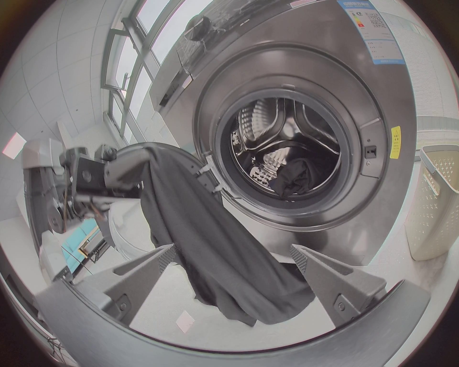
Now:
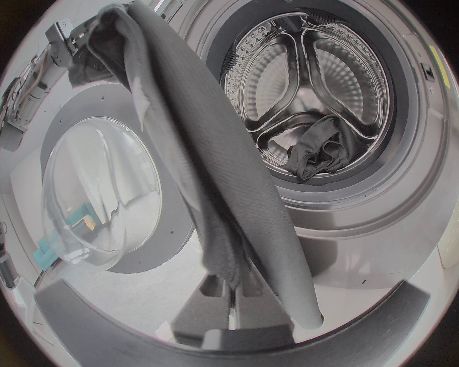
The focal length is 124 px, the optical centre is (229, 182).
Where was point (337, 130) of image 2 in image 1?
[305, 168]
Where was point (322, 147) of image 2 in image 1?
[294, 180]
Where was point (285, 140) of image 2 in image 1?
[276, 156]
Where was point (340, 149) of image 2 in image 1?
[305, 181]
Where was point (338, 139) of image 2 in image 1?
[305, 175]
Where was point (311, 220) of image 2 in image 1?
[286, 221]
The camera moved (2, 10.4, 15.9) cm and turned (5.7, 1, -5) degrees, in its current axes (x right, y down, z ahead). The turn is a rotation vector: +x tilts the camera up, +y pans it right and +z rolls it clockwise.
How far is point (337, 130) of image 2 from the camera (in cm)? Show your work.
Match in image 1: (305, 168)
Lens distortion: too large to triangulate
Estimated depth: about 16.4 cm
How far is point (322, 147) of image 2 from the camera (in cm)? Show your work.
Match in image 1: (294, 180)
Lens distortion: too large to triangulate
Estimated depth: about 18.0 cm
